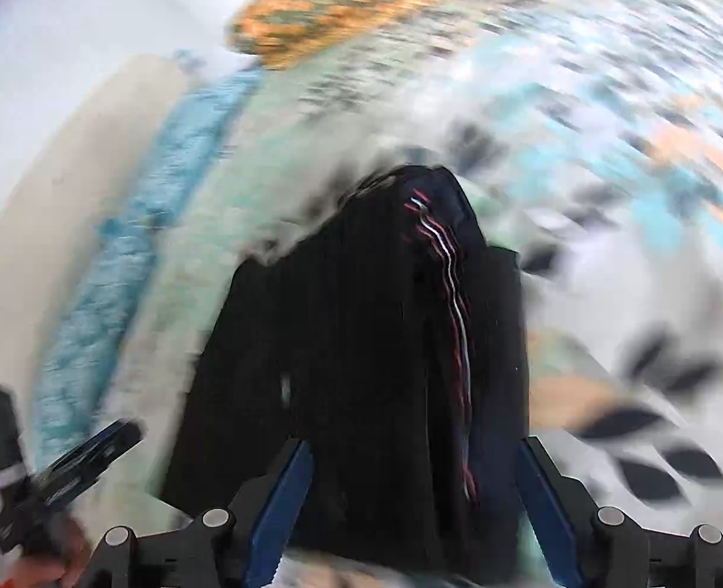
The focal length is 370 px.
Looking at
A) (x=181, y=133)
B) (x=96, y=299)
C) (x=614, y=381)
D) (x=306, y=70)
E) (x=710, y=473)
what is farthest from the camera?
(x=181, y=133)

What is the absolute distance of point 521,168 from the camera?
227mm

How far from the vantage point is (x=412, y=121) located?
343 mm

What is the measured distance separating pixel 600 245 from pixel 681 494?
0.13 metres

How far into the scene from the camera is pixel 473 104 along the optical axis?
297mm

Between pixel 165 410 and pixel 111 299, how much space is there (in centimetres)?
48.1

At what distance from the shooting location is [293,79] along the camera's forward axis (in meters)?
0.83

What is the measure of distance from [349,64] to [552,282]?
66.8 centimetres

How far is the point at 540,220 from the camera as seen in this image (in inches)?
7.85

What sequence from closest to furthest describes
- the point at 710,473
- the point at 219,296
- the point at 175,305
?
1. the point at 710,473
2. the point at 219,296
3. the point at 175,305

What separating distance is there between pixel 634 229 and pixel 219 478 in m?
0.31

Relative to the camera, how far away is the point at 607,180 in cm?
18.1

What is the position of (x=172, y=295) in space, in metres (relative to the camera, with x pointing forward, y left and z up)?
(0.550, 0.313, 0.008)

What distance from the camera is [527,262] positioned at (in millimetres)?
192

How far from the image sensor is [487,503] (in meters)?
0.12

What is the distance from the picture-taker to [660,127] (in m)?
0.17

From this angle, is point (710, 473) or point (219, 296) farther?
point (219, 296)

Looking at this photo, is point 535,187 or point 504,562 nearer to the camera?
point 504,562

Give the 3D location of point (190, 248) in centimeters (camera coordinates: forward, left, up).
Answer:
(59.2, 29.9, 8.8)

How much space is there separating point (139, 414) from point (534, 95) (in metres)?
0.62

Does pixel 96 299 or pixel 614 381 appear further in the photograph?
pixel 96 299

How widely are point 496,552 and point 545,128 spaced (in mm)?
274

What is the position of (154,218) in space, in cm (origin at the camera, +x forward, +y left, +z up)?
(82.0, 53.1, 20.9)
